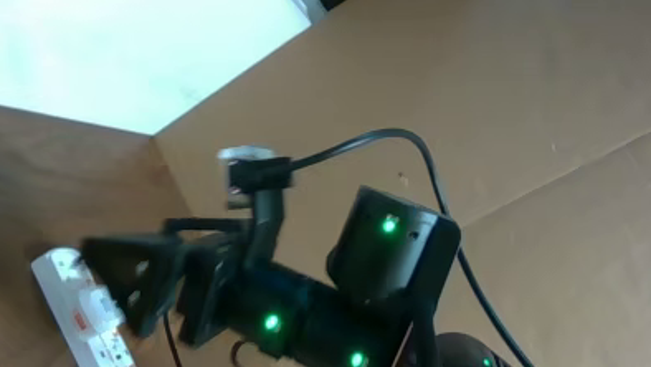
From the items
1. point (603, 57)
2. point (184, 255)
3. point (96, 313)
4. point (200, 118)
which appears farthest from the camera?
point (200, 118)

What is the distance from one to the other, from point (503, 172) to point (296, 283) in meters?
0.583

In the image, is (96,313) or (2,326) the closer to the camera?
(2,326)

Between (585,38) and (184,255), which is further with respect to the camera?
(585,38)

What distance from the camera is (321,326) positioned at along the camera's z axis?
323 millimetres

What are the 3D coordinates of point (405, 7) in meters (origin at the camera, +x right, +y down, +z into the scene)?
(0.119, -0.268, 0.867)

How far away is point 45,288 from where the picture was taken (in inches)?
20.58

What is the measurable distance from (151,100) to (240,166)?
21.91 inches

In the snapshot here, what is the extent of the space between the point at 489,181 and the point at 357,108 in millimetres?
232

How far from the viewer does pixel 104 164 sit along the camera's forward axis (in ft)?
2.520

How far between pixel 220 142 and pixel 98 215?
30.2 cm

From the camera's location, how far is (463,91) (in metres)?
0.853

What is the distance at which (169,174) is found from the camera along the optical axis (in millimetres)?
948

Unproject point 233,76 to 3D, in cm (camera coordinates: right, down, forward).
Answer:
(-16.1, -18.4, 93.4)

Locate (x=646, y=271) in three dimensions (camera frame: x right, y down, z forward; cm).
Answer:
(45.0, 12.7, 80.7)

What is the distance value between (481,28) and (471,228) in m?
0.297

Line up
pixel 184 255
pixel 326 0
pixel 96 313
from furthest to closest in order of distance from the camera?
pixel 326 0 > pixel 96 313 > pixel 184 255

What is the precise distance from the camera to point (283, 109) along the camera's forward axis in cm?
91.4

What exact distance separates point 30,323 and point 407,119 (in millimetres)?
612

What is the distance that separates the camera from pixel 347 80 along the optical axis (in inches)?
35.06

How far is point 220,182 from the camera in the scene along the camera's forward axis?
940 millimetres

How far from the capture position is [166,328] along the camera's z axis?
0.678m

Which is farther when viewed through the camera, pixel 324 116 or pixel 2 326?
pixel 324 116
